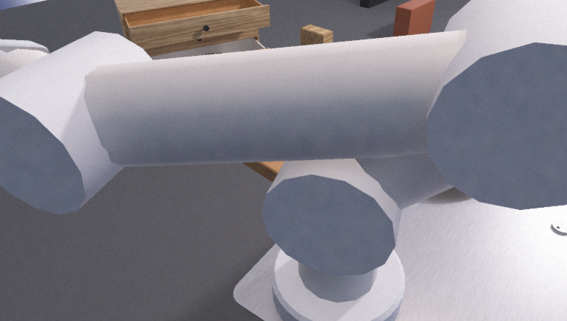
> Estimate how far from the lens the key located at (565, 226) is.
49.3cm, roughly.
> Estimate how far from the lens point (399, 292) is.
39.5cm, roughly.
> Estimate how far from the lens point (322, 33) is.
176.4cm, roughly.
> Estimate how far from the lens point (528, 141) is.
21.6cm, roughly.
> Estimate how far from the lens point (485, 264) is.
45.7cm, roughly.
> Estimate how far from the lens point (86, 135) is.
28.1cm, roughly.
